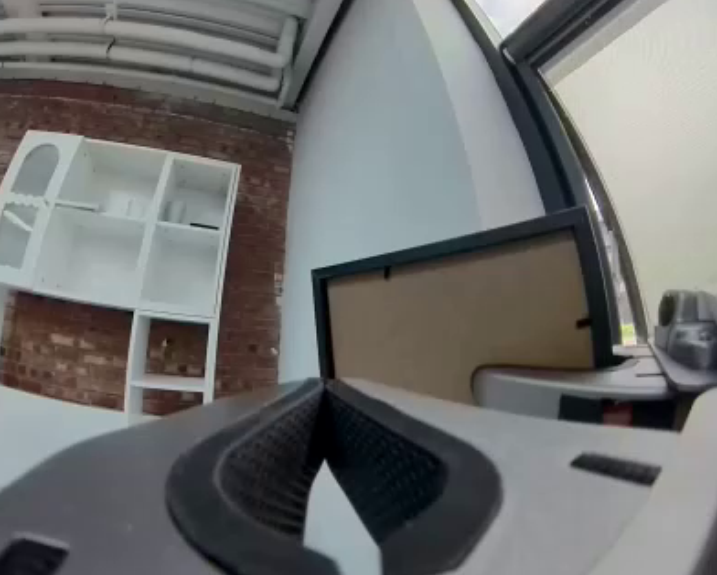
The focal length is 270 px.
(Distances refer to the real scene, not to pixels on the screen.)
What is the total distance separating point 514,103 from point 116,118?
1853 millimetres

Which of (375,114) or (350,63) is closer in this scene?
(375,114)

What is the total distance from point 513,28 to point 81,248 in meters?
1.838

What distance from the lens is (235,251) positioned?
4.171ft

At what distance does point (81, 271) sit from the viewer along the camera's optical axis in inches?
32.93

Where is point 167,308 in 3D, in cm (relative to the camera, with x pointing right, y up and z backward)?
(-64.8, -8.8, -81.9)

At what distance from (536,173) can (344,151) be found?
59.7 centimetres

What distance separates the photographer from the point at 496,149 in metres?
0.466

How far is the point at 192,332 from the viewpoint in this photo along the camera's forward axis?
1113 millimetres

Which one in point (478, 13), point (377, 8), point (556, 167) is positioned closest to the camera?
point (556, 167)

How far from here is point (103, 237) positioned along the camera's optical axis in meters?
0.899

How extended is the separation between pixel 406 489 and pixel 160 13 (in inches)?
81.29

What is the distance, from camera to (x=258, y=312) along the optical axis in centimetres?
128.6

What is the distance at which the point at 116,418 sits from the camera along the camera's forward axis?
860 millimetres

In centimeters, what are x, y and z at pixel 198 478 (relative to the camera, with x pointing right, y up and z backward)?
(-3.3, -4.3, -4.9)

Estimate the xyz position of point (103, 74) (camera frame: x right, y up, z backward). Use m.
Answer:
(-1.465, 1.210, -0.907)

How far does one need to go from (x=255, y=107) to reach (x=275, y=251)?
38.36 inches

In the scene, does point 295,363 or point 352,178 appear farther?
point 295,363

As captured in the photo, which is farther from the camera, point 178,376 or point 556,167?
point 178,376

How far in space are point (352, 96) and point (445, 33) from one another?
41.1 centimetres

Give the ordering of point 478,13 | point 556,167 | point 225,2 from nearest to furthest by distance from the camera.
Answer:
point 556,167
point 478,13
point 225,2

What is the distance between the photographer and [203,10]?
94.0 centimetres

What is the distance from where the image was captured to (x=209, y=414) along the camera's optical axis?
3.08 inches
